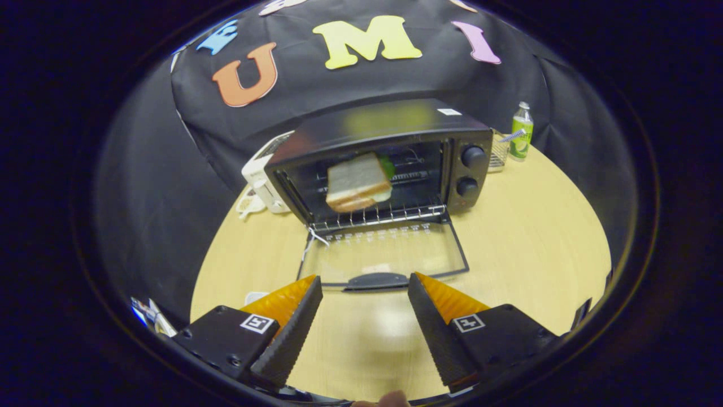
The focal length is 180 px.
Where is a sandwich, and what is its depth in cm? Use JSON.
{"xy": [357, 182], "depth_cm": 28.0}
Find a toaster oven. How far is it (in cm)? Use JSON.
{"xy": [377, 121], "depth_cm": 25.2}
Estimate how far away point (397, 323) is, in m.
0.20
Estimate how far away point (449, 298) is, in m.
0.10
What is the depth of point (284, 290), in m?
0.11
